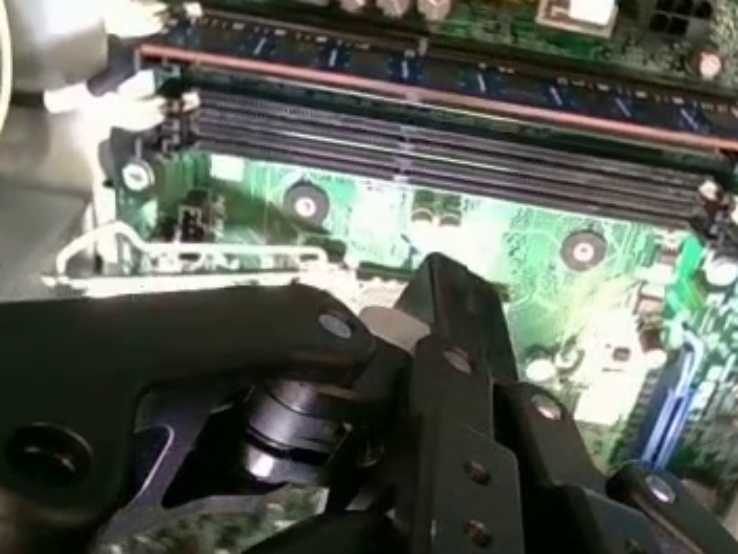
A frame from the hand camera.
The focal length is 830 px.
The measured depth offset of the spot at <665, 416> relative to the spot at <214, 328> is 136 mm.
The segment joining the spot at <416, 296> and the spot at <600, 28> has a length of 81 mm.
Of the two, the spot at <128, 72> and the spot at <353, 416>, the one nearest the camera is the spot at <353, 416>.
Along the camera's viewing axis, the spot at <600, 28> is 184 mm out.
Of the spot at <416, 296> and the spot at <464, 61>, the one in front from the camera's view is the spot at <416, 296>.
